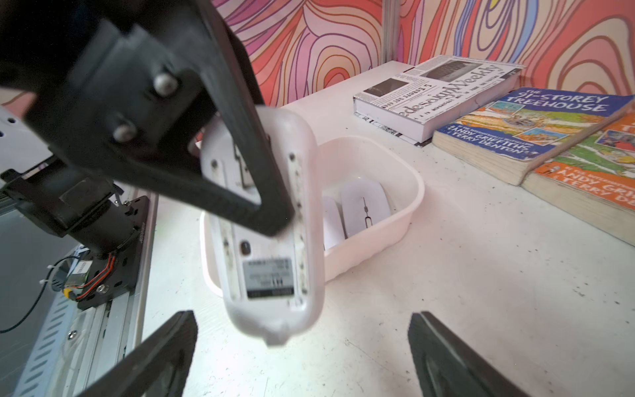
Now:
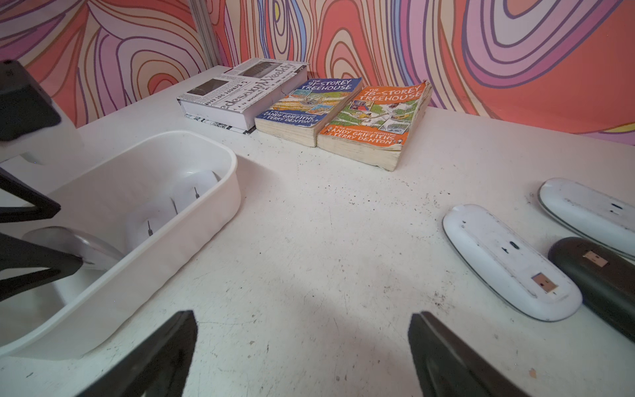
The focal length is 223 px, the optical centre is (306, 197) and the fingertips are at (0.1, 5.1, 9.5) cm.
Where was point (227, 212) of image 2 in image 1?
[394, 237]
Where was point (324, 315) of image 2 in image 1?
out of view
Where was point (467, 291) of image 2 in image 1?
out of view
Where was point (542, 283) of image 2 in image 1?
out of view
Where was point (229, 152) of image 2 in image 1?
[416, 176]
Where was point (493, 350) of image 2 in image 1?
out of view
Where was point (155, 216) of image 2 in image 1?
[323, 216]
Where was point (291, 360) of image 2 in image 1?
out of view
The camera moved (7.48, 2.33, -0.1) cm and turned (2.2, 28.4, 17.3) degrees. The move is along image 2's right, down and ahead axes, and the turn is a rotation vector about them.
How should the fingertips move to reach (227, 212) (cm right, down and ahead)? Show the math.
Match in image 1: (394, 237)
Lens distortion: small
Corrected for the turn = (394, 237) rotated by (-2.2, -28.4, -17.3) degrees = (289, 233)
Shift in x = 289 - 227 = 62 px
Pixels from centre = 289 - 306 = -17 px
Depth = (focal length × move right - pixels from centre × move ahead) / shift = (223 × 7.48 - (-17) × (-0.1)) / 62 = (1668.04 - 1.7) / 62 = 1666.34 / 62 = 26.9 cm
Right of the camera ≈ -9.6 cm
Down from the camera ≈ 1.6 cm
From the fingertips = (right, down, depth) - fingertips = (-9.6, 1.6, 26.9) - (0.1, 5.1, 9.5) = (-9.7, -3.5, 17.4) cm
If I closed now, would that point be between the fingertips? no
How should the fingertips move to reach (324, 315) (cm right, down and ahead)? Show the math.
Match in image 1: out of view, so can't triangulate
Estimated depth ≈ 20.3 cm
Right of the camera ≈ 1.6 cm
Down from the camera ≈ 10.1 cm
From the fingertips = (right, down, depth) - fingertips = (1.6, 10.1, 20.3) - (0.1, 5.1, 9.5) = (1.5, 5.0, 10.8) cm
If I closed now, would that point be between the fingertips? no
